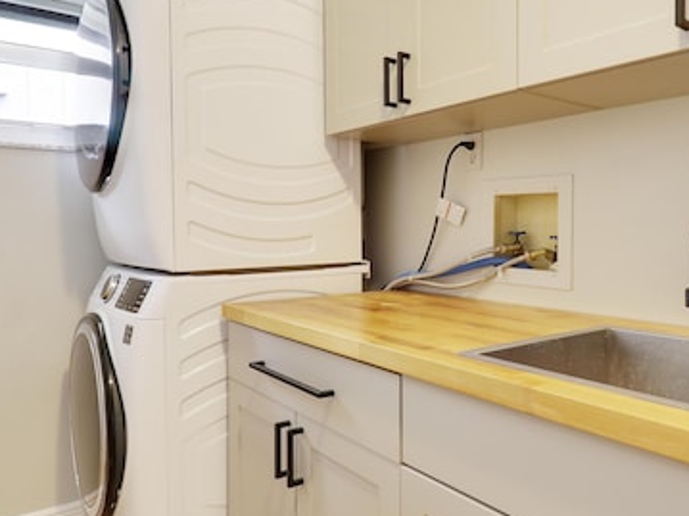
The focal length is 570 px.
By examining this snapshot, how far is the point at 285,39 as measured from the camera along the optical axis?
1.82 metres

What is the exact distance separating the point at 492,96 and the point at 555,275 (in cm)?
55

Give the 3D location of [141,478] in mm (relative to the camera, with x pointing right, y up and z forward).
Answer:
(-545, -598, 1661)

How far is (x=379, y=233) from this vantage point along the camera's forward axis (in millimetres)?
2261

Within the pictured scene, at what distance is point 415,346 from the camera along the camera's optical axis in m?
1.08

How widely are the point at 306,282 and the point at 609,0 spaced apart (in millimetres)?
1205

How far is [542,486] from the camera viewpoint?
0.81m

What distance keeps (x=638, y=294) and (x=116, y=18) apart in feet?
5.31

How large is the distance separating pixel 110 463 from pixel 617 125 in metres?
1.67

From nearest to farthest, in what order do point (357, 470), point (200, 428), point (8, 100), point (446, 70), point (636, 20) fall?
point (636, 20), point (357, 470), point (446, 70), point (200, 428), point (8, 100)

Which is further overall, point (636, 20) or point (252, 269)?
point (252, 269)

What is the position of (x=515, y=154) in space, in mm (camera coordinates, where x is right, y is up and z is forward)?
(517, 313, 1663)

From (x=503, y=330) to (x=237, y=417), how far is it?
842 mm

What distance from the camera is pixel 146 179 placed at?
1638mm

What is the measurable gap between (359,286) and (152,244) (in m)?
0.70

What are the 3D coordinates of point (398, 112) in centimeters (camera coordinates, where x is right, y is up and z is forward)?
(16, 41, 159)

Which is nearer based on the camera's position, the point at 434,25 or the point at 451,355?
the point at 451,355

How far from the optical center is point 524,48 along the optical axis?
120 centimetres

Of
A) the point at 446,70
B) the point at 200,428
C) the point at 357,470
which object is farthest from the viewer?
the point at 200,428

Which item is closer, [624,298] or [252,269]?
[624,298]

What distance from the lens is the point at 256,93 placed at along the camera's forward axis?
5.79ft

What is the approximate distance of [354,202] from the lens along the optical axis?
2.01 m

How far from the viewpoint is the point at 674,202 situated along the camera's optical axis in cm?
127
